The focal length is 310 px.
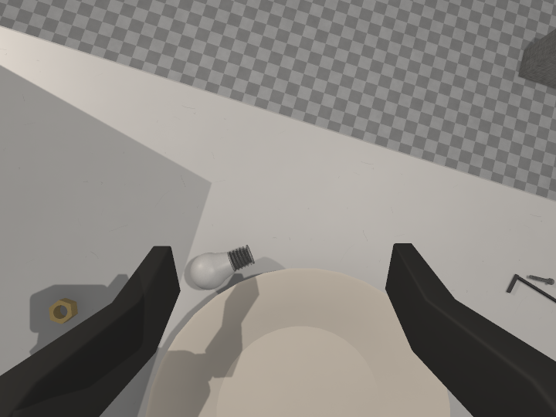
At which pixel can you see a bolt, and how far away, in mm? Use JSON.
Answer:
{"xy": [547, 280], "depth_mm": 274}

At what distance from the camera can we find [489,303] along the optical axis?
27.3 centimetres

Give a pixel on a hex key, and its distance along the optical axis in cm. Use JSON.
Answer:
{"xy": [529, 284], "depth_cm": 27.5}

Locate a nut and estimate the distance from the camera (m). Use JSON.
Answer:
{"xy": [57, 313], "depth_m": 0.243}

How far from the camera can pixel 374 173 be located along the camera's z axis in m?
0.275

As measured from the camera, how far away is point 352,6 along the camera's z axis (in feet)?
4.252

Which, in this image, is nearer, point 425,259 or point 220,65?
point 425,259

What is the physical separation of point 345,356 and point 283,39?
4.233 ft

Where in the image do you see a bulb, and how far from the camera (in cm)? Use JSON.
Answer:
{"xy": [218, 267], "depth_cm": 23.4}

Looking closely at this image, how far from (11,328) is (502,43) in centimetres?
178.9

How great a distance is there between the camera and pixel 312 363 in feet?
0.834

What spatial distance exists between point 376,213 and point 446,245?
69 millimetres

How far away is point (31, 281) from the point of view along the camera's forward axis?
0.247m

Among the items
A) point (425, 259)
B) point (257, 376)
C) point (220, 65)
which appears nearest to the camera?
point (257, 376)

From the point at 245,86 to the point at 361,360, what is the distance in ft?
3.841

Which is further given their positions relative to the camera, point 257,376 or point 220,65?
point 220,65

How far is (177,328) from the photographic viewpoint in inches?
9.95

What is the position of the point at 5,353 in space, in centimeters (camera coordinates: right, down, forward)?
(-21.2, 11.3, 24.2)

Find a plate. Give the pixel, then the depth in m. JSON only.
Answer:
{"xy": [296, 354], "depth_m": 0.254}

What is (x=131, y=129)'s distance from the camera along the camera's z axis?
0.262 m

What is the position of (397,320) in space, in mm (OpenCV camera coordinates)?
(95, 89, 247)

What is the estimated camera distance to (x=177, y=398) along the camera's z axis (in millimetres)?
235
